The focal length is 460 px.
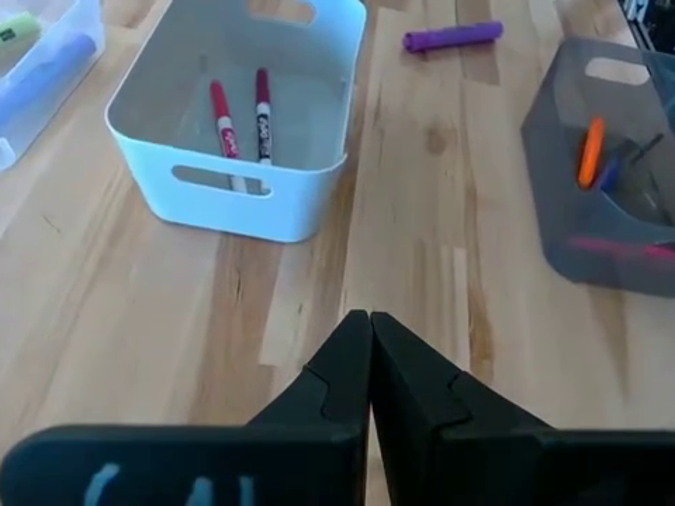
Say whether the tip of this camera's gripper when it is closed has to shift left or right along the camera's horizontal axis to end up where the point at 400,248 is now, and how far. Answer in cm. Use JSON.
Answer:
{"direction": "right", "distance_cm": 3.6}

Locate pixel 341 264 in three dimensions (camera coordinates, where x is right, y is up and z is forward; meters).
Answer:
(0.002, -0.008, 0.315)

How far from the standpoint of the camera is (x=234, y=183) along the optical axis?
27.2 cm

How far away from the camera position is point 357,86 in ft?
1.39

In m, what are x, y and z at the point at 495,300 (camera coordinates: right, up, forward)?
(0.110, -0.033, 0.318)

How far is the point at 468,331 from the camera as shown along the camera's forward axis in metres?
0.30

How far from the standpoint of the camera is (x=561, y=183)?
0.33 m

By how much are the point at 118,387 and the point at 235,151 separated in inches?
7.19

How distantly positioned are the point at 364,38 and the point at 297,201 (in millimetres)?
277

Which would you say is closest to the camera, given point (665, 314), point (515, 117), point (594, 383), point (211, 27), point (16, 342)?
point (16, 342)

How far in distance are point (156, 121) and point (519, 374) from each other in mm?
300

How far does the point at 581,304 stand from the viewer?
0.33 meters

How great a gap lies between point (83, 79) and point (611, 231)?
414 millimetres

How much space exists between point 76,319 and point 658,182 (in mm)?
478

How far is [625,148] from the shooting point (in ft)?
1.41

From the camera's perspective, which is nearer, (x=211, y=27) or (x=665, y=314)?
(x=665, y=314)

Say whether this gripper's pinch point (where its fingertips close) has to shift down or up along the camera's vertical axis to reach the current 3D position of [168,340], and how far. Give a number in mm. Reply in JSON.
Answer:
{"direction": "down", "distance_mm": 32}

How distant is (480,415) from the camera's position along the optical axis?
6.0cm

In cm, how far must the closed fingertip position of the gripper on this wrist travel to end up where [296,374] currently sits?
17.1

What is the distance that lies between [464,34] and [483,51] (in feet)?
0.09

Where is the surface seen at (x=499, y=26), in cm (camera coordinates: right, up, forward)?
(17.5, 24.5, 49.2)

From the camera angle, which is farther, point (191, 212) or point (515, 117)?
point (515, 117)

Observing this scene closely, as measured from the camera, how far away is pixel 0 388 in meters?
0.24

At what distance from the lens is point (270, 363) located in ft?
0.89

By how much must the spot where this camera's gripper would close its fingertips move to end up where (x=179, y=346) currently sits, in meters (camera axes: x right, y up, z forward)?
(-0.103, -0.035, 0.158)

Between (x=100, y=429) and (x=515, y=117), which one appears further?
(x=515, y=117)

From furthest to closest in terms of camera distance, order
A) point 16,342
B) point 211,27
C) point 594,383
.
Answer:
1. point 211,27
2. point 594,383
3. point 16,342
